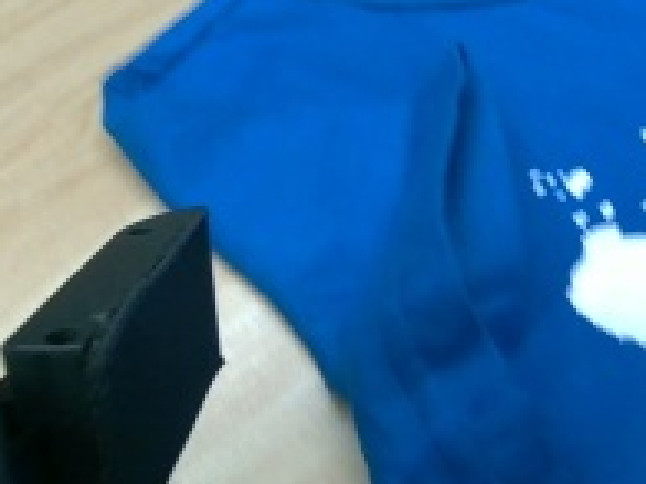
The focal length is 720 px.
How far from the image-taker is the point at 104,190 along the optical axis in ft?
0.644

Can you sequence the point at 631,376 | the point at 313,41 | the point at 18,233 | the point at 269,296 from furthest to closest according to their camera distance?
the point at 313,41 > the point at 18,233 > the point at 269,296 > the point at 631,376

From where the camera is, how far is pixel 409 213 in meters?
0.177

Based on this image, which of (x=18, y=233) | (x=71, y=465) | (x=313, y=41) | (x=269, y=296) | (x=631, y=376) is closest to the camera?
(x=71, y=465)

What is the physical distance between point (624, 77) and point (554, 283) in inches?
2.70

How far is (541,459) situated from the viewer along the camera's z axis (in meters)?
0.141

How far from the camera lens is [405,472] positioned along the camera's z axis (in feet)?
0.475

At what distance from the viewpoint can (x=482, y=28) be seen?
0.679 ft

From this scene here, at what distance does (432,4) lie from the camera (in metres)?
0.215

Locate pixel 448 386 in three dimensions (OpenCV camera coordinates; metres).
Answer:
(0.027, 0.031, 0.153)

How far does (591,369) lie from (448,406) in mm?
32

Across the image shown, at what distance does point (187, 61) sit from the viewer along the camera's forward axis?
0.214 metres

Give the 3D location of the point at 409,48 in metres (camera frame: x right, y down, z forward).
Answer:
(0.025, -0.056, 0.207)

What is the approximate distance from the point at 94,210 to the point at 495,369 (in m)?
0.110

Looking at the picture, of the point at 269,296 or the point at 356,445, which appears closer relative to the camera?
the point at 356,445

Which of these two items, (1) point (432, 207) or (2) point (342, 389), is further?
(1) point (432, 207)

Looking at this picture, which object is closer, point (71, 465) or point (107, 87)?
point (71, 465)

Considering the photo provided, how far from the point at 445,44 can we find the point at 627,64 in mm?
52

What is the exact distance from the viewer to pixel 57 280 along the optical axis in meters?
0.183

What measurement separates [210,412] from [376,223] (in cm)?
5.9

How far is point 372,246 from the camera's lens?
17.3 cm

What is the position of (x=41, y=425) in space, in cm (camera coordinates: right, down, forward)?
(-2.8, 1.8, 7.4)
